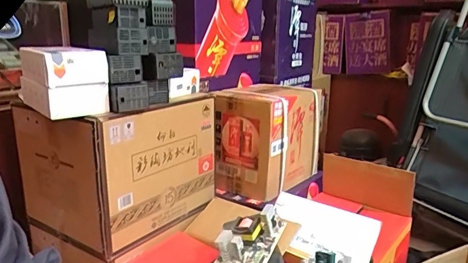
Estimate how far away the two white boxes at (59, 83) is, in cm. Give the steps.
Edge pixels: (20, 83), (108, 83)
Actual size ≈ 18.9 cm
Size in the image = 108 - 20 = 88 px
Focal length ≈ 390 px
Distance = focal length * actual size / size in the image = 390 * 18.9 / 88 = 83.8 cm
